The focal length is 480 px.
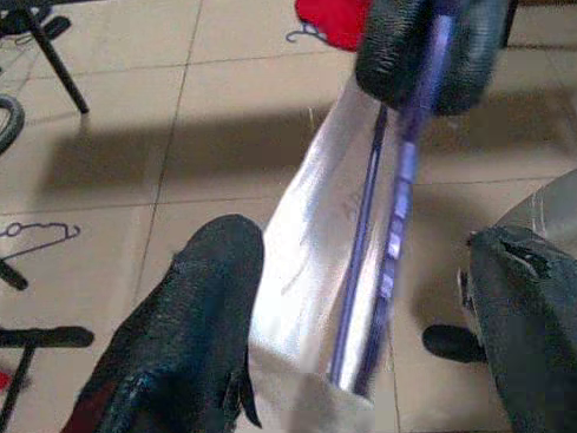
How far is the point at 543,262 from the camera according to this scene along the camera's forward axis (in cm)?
7.6

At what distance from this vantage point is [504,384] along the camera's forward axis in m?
0.079

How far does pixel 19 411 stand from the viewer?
981mm

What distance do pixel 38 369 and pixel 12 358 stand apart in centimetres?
7.1

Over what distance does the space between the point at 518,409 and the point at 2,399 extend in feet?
3.755

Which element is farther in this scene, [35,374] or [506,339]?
[35,374]

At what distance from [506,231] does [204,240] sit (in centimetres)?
5.9

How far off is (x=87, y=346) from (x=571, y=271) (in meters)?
1.092

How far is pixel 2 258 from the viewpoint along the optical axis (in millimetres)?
1176

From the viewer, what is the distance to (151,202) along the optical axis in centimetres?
119.7

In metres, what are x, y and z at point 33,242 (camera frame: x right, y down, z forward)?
(-0.608, 0.062, 1.190)

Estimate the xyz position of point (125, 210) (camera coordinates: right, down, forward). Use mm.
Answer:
(-394, -14, 1196)

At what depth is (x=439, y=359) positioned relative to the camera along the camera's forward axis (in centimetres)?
92.9

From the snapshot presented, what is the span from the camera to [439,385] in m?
0.905

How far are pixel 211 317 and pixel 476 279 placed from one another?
0.055 metres

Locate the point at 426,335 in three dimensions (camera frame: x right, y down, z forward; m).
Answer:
(0.271, 0.235, 0.929)

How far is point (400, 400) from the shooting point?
0.903m

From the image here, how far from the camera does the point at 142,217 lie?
1177mm
